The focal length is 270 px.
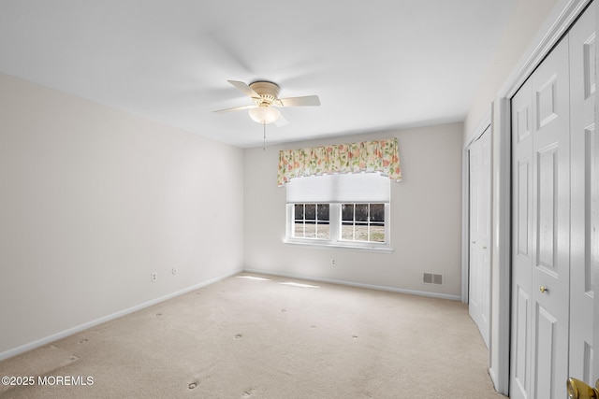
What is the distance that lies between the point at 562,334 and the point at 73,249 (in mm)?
3998

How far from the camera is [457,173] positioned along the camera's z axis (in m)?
3.82

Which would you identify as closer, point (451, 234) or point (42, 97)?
point (42, 97)

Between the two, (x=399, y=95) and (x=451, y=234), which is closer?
(x=399, y=95)

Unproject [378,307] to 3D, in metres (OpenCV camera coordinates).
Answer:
(1.04, 1.43, 3.54)

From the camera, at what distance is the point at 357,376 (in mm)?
2143

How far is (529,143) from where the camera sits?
1.57 m

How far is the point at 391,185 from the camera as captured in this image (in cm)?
424

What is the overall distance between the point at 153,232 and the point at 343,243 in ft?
9.77

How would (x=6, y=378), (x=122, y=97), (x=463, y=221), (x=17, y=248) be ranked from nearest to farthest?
(x=6, y=378) → (x=17, y=248) → (x=122, y=97) → (x=463, y=221)

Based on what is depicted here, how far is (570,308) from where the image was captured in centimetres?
114

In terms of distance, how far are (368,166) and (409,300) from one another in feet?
6.81

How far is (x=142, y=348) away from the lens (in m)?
2.57

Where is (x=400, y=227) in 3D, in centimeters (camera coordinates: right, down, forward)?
(157, 44, 418)

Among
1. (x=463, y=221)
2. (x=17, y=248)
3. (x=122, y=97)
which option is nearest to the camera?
(x=17, y=248)

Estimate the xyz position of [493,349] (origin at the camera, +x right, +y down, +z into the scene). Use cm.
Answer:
(150, 116, 207)

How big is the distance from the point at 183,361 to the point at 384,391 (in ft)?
5.53

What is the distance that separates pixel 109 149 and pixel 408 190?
13.5ft

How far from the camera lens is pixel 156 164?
380 cm

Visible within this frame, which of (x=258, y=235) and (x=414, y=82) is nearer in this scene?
(x=414, y=82)

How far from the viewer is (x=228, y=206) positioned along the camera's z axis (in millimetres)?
5133

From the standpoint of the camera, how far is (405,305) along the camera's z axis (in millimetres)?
3633

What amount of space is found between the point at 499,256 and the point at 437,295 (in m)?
2.33
